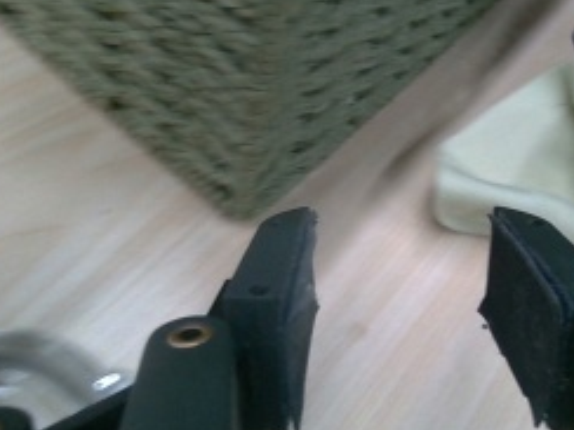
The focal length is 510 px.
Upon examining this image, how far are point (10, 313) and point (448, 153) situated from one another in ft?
0.474

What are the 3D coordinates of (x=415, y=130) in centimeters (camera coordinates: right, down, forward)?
(5.2, -3.4, 20.1)

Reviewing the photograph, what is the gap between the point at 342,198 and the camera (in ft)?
0.586

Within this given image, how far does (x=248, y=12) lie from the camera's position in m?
0.101

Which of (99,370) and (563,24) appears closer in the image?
(99,370)

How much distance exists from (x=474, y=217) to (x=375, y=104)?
56mm

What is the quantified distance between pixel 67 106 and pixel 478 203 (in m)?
0.142

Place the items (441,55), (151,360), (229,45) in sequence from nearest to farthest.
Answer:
(151,360), (229,45), (441,55)

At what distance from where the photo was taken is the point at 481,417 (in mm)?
146

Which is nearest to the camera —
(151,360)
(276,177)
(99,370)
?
(151,360)

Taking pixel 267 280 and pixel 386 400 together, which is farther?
pixel 386 400

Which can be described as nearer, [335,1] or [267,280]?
[267,280]

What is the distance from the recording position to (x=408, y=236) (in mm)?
175

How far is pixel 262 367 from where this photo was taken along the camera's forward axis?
7.4cm

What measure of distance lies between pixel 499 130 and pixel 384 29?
0.068 metres

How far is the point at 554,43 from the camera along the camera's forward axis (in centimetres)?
24.8

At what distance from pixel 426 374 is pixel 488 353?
2.3 cm

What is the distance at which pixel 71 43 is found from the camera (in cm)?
16.5

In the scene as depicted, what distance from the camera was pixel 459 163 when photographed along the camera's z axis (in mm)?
181

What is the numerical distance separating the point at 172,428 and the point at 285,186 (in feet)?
0.392

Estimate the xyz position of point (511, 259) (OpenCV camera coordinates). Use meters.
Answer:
(0.039, 0.008, 0.084)

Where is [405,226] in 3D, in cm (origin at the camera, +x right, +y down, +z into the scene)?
(4.2, 0.4, 17.7)

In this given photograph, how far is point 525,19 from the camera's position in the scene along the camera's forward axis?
0.832 feet
